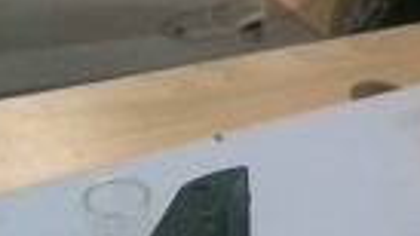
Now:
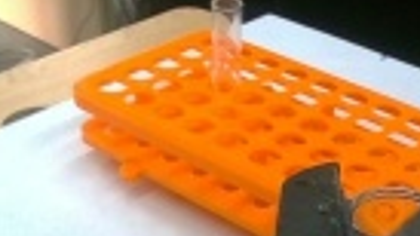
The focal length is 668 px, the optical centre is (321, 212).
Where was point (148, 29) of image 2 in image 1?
out of view
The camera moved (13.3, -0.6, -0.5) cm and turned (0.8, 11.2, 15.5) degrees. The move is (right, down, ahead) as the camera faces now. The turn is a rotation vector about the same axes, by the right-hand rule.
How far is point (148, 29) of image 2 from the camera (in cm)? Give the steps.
Match in image 1: out of view, so can't triangulate
Depth ≈ 61.8 cm
